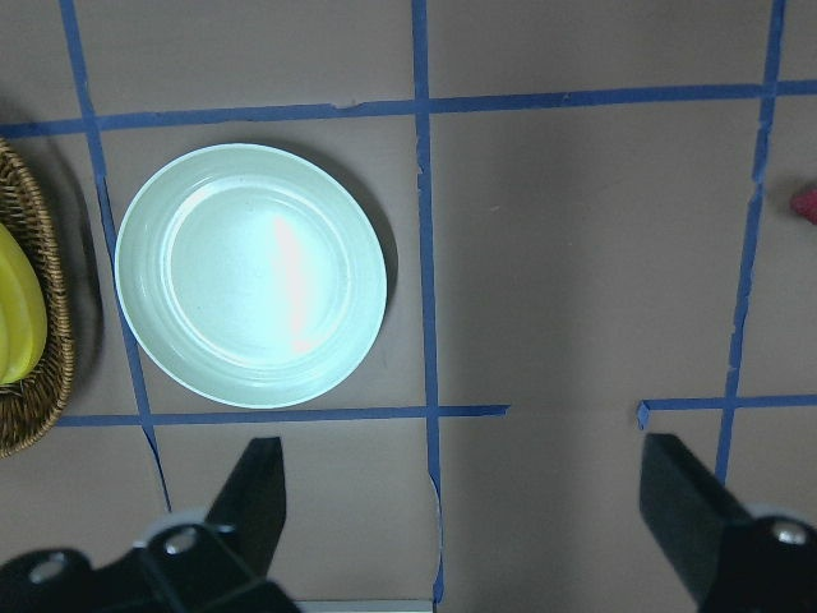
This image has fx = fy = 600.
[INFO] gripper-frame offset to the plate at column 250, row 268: 5.7 inches to the left / 0.2 inches up / 11.6 inches forward
